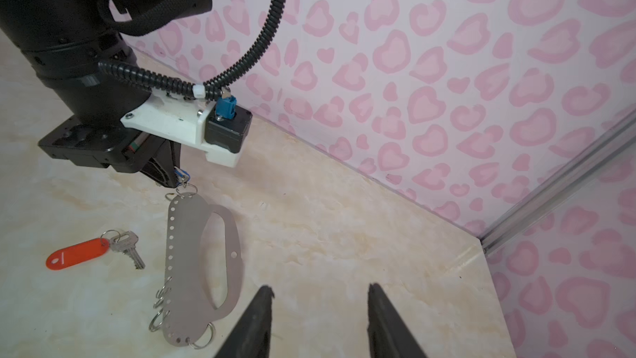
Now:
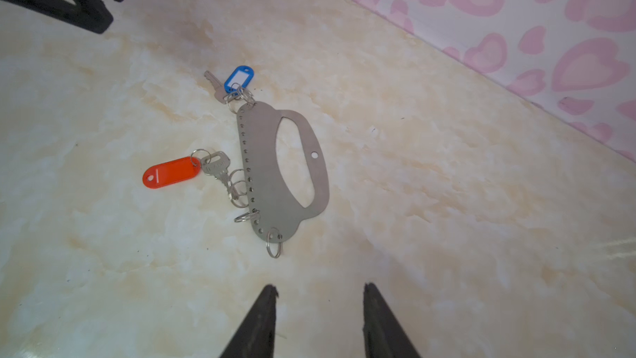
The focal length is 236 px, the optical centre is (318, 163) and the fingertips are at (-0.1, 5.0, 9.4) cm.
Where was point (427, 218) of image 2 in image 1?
[300, 262]
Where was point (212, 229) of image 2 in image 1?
[118, 297]
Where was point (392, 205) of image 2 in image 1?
[274, 256]
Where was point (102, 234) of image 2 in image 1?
out of view
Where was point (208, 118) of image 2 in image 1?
[119, 204]
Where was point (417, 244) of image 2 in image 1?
[292, 282]
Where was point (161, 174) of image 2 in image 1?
[67, 256]
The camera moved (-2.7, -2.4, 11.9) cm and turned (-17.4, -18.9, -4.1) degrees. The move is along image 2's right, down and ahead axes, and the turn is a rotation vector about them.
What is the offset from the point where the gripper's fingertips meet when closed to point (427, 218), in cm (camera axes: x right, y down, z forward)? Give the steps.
Match in image 1: (300, 262)
Lens distortion: small
With the camera's turn undone = (300, 262) rotated by (17.4, 18.9, 4.1) degrees = (374, 187)
Parallax in x = 374 - 427 = -53 px
Pixels from centre = 374 - 318 = 56 px
Depth = (focal length × move right - pixels from centre × move ahead) / parallax = (236 × (-2.7) - 56 × 11.9) / (-53) = (-637.2 - 666.4) / (-53) = -1303.6 / (-53) = 24.6 cm
Right of the camera ≈ 11.3 cm
Down from the camera ≈ 5.3 cm
Offset = (right, down, depth) - fingertips = (11.3, 5.3, 24.6) - (-0.1, 5.0, 9.4) = (11.4, 0.3, 15.2) cm
Between the fingers? no
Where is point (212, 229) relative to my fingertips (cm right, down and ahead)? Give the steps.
Match in image 1: (118, 297)
Lens distortion: small, but non-square pixels can throw off triangulation
Estimated depth ≈ 20.6 cm
Right of the camera ≈ -9.3 cm
Down from the camera ≈ 5.4 cm
Offset = (right, down, depth) - fingertips = (-9.3, 5.4, 20.6) - (-0.1, 5.0, 9.4) = (-9.2, 0.4, 11.2) cm
Between the fingers? no
